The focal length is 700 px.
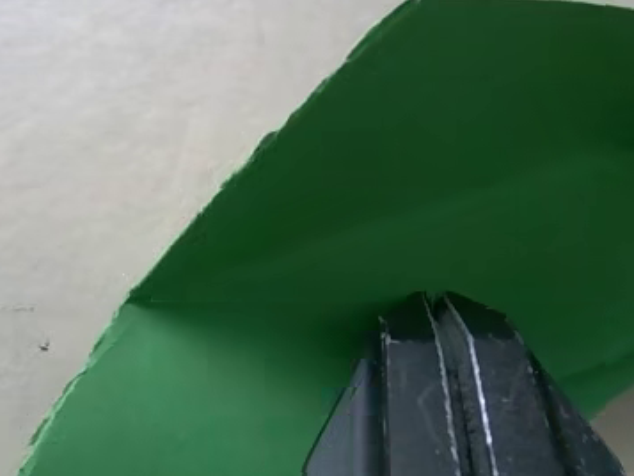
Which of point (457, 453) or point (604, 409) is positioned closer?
point (457, 453)

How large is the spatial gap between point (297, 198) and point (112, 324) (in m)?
0.031

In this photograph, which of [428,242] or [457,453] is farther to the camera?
[428,242]

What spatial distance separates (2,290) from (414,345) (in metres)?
0.062

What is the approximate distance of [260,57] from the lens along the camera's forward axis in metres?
0.141

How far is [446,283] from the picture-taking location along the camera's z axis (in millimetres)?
101

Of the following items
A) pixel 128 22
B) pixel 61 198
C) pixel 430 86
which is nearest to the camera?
pixel 430 86

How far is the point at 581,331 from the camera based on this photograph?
0.104 m

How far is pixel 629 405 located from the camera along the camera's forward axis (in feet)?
0.344

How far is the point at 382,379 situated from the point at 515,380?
0.047 ft

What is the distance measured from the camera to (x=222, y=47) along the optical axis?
0.463 ft

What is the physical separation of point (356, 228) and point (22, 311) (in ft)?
0.160

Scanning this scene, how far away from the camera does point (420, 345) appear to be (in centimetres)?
7.9

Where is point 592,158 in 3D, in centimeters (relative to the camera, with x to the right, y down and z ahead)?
(4.4, -1.3, 10.9)

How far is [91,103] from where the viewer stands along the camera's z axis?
0.128 m

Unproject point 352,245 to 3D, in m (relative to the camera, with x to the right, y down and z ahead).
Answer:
(0.005, 0.001, 0.098)

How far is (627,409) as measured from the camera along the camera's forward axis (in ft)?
0.343

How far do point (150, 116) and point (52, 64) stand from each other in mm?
21

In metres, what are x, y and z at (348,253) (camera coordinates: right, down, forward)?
(0.005, 0.002, 0.098)

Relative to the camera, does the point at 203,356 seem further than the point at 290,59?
No

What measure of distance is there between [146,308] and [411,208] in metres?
0.039

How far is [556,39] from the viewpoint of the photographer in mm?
84

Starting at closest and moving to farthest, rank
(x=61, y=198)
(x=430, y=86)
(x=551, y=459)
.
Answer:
(x=551, y=459), (x=430, y=86), (x=61, y=198)
